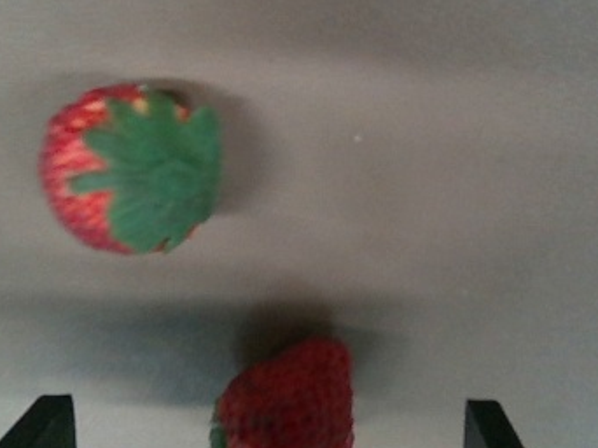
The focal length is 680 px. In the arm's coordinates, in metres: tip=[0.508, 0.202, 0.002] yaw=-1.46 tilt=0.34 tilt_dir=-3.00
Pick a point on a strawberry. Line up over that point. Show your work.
Strawberry: pixel (128, 160)
Where the gripper would land: (276, 413)
Gap right in the image ≈ -0.021 m
Gap up in the image ≈ 0.077 m
Image right, in the arm's axes = (cos(yaw), sin(yaw)) = (cos(-1.46), sin(-1.46)) = (0.111, -0.994)
Image up, in the arm's axes = (-sin(yaw), cos(yaw)) = (0.994, 0.111)
Move = gap right × image right + gap up × image up = -0.021 × (0.111, -0.994) + 0.077 × (0.994, 0.111) = (0.074, 0.029) m
New position = tip + move = (0.508, 0.202) + (0.074, 0.029) = (0.582, 0.231) m
Distance to move = √(0.074² + 0.029²) = 0.079 m
Lined up before moving (within 0.02 m)? 0.079 ≥ 0.02, so no
